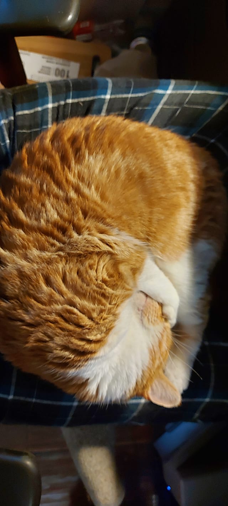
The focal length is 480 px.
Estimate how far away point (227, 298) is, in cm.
71.1
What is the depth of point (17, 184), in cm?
55.8
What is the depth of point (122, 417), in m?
0.680
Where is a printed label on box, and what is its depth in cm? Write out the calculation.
Position in the image: (47, 67)
Edges: (22, 62), (78, 72)
Size in pixels = √((78 - 22)² + (72 - 62)²) = 57 px
Actual size ≈ 12.0 cm
Depth = focal length · actual size / size in pixels = 480 · 12.0 / 57 = 101.1 cm
